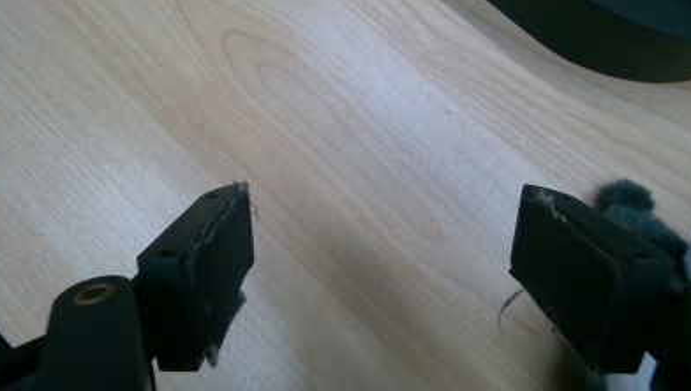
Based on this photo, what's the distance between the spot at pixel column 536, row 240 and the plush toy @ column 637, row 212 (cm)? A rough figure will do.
8 cm.
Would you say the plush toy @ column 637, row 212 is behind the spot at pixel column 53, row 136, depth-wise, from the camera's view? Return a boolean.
False
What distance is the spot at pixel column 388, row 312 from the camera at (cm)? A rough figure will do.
14 cm.
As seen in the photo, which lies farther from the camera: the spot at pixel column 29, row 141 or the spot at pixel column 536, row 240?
The spot at pixel column 29, row 141.
